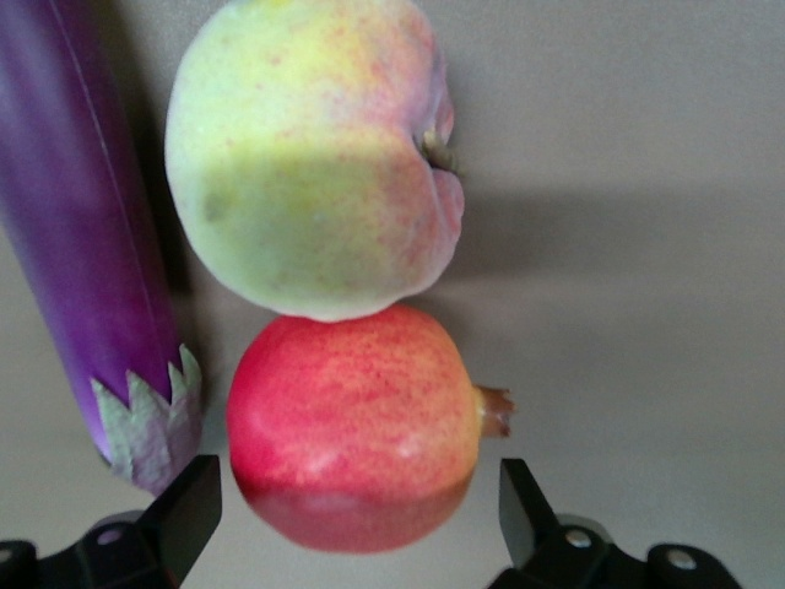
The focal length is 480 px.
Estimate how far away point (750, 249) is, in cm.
16.9
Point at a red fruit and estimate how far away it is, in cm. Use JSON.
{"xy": [358, 417], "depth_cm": 11.9}
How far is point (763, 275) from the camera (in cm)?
17.2
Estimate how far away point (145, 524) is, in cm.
11.3
